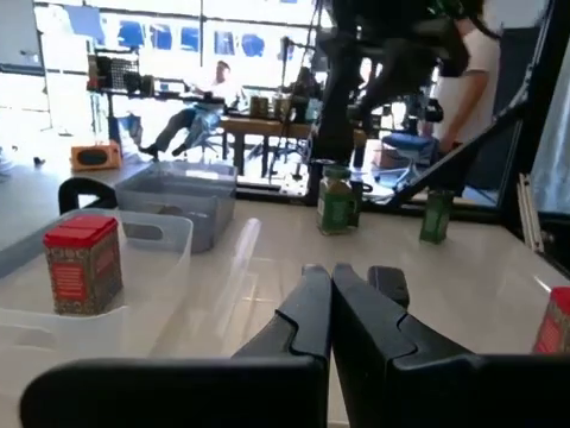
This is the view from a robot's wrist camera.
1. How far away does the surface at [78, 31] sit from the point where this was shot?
Somewhere near 3.142m.
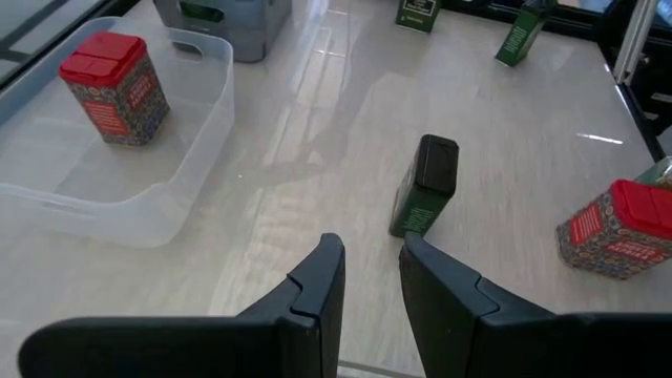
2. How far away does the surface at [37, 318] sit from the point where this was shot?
Somewhere near 0.252m.
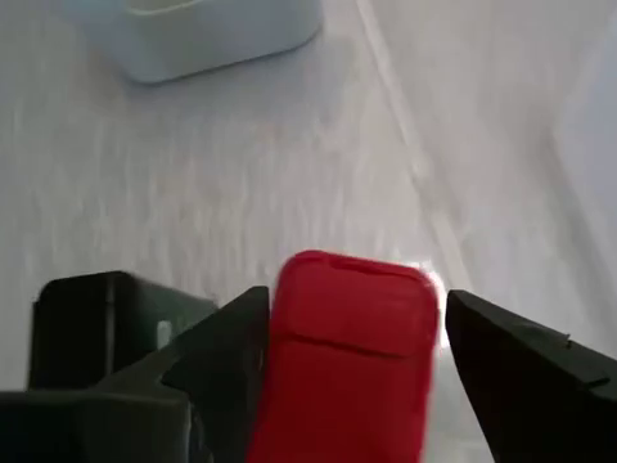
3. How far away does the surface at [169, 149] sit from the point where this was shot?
Somewhere near 0.237m.
